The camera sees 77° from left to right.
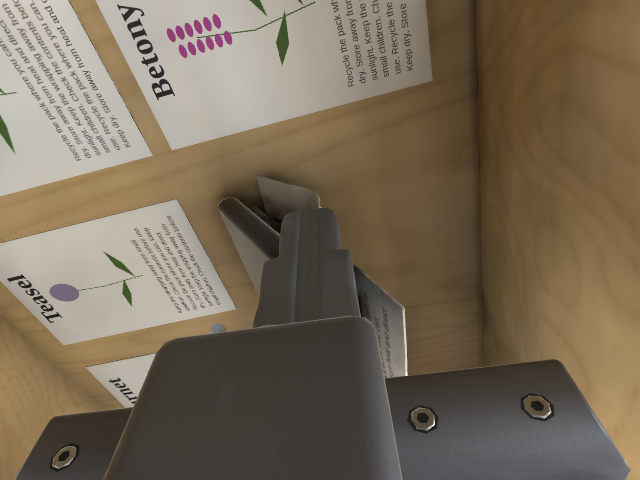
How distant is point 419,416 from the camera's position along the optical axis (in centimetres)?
6.4

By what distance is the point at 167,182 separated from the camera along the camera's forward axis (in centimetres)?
24.2

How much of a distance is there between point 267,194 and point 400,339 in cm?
13.4

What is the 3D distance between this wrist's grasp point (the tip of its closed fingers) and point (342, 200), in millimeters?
99

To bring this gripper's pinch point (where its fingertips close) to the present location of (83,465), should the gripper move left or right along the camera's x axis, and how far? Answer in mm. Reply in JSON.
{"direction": "left", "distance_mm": 37}

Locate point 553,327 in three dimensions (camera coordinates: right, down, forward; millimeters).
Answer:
(108, 40, 186)

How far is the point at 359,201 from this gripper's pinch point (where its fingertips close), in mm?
102

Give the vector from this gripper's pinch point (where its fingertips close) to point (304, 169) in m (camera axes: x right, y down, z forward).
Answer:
(-0.007, -0.042, 0.081)

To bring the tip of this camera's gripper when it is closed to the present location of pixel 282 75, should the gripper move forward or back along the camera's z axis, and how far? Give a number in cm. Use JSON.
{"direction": "forward", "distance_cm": 4.9}

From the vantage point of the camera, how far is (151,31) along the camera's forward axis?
193mm

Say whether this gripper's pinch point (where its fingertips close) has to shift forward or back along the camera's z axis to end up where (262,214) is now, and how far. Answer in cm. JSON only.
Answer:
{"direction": "forward", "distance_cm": 7.7}

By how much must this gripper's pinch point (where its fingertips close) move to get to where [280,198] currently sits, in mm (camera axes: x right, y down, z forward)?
(-21, -24, 76)

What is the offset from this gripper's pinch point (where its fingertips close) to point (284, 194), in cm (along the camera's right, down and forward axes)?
(-1.8, -2.6, 7.1)

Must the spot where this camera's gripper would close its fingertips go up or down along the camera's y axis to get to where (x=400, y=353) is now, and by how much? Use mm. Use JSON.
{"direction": "down", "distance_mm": 40}

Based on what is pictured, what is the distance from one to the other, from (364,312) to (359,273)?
2.0 centimetres

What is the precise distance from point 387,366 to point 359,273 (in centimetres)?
4.1

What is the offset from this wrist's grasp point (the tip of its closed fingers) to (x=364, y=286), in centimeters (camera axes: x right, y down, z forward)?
(1.9, 1.7, -0.8)

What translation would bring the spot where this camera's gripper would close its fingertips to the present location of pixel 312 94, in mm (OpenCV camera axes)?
(-2, -77, 55)

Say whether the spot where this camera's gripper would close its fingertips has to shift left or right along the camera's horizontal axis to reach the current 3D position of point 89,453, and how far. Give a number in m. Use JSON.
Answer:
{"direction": "left", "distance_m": 0.037}

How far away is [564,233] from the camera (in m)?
0.155
